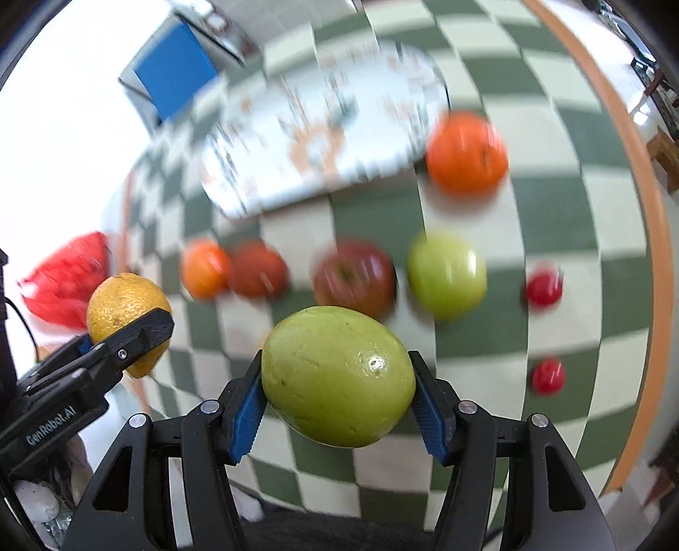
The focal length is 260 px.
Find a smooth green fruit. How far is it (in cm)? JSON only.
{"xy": [331, 365], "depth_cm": 8.3}
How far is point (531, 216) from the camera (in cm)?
16.0
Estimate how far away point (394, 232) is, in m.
0.210
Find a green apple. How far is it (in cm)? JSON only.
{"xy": [446, 274], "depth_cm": 15.3}
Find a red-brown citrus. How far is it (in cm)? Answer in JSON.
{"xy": [257, 269], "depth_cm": 21.4}
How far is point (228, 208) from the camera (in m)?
0.250
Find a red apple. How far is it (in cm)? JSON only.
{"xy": [354, 276], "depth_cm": 17.0}
